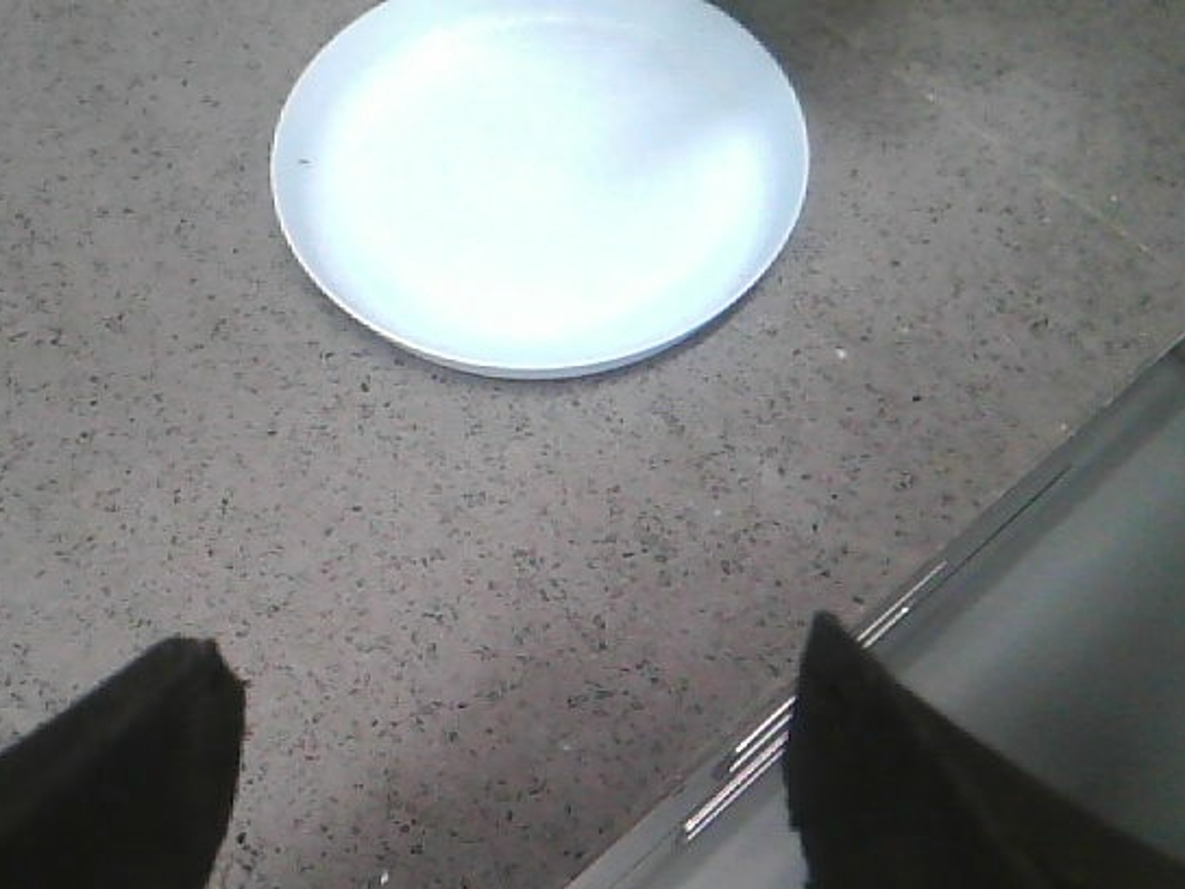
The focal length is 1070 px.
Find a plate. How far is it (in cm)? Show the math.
Position in the image: (534, 186)
Edges: (273, 189), (804, 189)
Size in pixels = 804 − 273 = 531 px
Physical size ≈ 17.9 cm
Depth = focal length × physical size / size in pixels = 1070 × 17.9 / 531 = 36.1 cm
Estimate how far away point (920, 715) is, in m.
0.094
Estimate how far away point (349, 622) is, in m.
0.313
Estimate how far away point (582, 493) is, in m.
0.329
